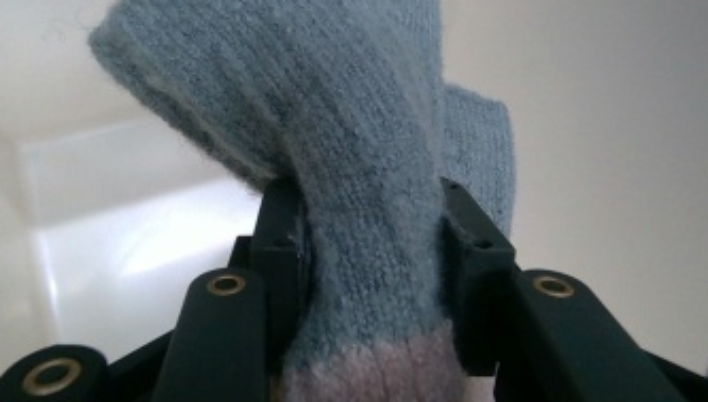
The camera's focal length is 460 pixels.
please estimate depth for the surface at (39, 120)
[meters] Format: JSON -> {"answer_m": 0.203}
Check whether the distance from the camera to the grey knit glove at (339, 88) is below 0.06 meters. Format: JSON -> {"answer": false}
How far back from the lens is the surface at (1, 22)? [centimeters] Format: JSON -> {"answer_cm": 16.1}
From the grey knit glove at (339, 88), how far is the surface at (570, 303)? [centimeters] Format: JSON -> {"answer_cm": 4.9}
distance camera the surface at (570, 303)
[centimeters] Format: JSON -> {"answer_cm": 6.8}
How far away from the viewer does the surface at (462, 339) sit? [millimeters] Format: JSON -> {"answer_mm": 78}
